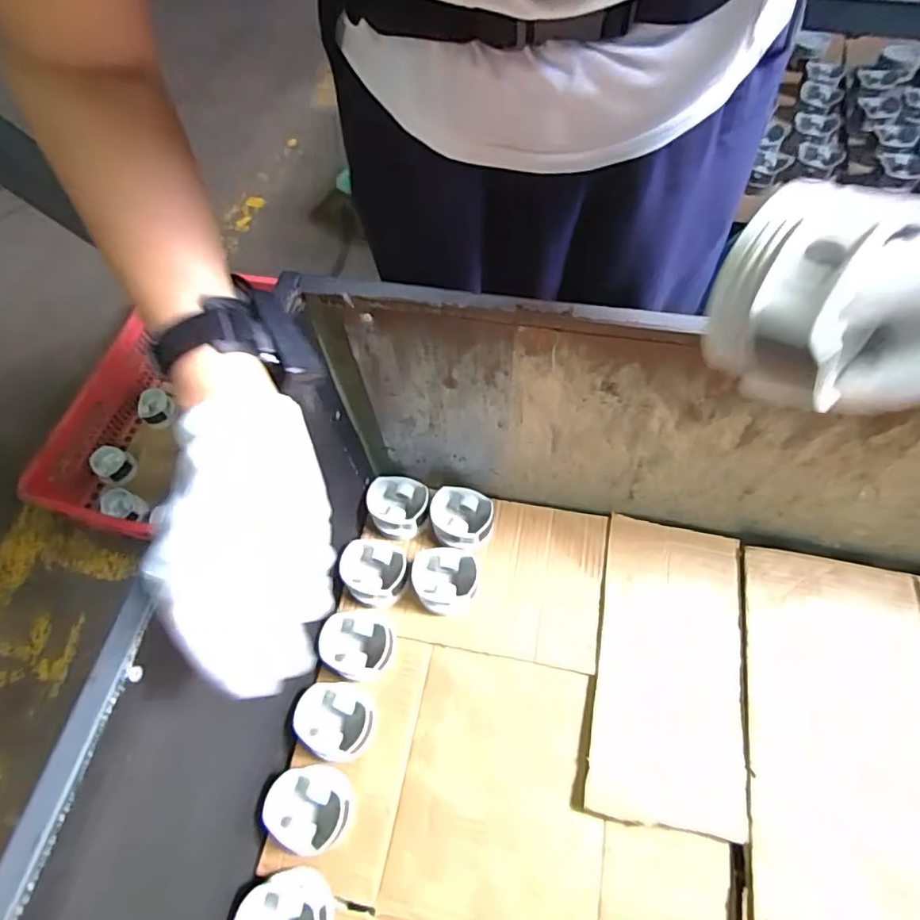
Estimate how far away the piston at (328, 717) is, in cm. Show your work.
Endpoints: (291, 722), (373, 722)
Physical size ≈ 8.8 cm
Apparent size = 373 − 291 = 82 px
Focal length ≈ 560 px
Depth = focal length × physical size ÷ apparent size = 560 × 8.8 ÷ 82 = 60.1 cm
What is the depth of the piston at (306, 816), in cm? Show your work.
Endpoints: (306, 766), (306, 857)
Physical size ≈ 9.2 cm
Apparent size = 857 − 766 = 91 px
Depth = focal length × physical size ÷ apparent size = 560 × 9.2 ÷ 91 = 56.6 cm
